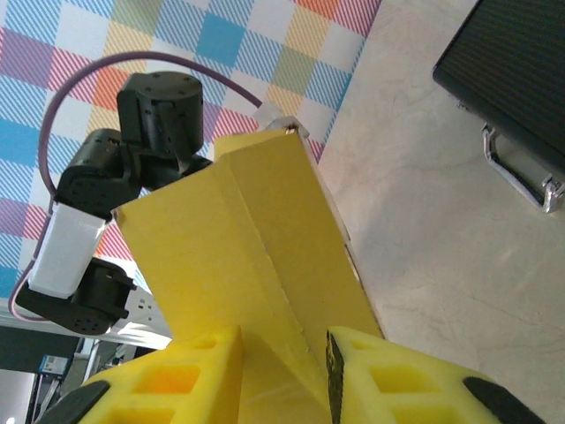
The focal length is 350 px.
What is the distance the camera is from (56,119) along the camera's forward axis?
73.8cm

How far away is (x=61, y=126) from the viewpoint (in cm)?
74.5

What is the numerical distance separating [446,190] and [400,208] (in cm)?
8.1

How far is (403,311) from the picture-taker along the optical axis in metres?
0.426

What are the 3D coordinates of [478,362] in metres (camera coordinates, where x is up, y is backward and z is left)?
(-0.138, -0.317, -0.184)

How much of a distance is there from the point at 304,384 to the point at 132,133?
0.887 ft

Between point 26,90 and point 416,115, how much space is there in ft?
2.488

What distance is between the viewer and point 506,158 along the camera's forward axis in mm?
344

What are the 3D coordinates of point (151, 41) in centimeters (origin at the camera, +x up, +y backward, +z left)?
(35.8, -71.9, 26.6)

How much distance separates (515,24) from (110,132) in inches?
15.28

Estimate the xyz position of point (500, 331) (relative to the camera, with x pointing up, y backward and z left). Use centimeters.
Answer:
(-10.5, -30.5, -19.8)

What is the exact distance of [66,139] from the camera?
2.476 ft

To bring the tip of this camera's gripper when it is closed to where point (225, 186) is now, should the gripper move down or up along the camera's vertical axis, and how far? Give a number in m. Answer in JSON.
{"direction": "up", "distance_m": 0.043}

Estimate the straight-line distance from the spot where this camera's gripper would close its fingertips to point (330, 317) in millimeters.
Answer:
19

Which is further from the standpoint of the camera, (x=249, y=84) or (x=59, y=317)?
(x=249, y=84)

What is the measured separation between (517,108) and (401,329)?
10.70 inches

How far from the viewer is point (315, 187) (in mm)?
107

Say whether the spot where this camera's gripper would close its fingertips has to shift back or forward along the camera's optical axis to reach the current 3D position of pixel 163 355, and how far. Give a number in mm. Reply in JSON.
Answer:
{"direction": "back", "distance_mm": 19}

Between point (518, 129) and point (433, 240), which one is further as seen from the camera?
point (433, 240)

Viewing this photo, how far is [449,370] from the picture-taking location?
66mm

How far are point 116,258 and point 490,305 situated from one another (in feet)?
2.370

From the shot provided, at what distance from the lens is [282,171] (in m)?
0.105

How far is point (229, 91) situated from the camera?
783 mm

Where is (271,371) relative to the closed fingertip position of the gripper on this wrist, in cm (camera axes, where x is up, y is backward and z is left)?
(-1.1, -0.8, 0.4)

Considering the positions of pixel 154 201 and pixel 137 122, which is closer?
pixel 154 201

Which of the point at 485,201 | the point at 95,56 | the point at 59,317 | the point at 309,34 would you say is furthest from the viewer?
the point at 309,34

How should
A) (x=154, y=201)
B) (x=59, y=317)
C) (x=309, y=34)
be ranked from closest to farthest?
1. (x=154, y=201)
2. (x=59, y=317)
3. (x=309, y=34)
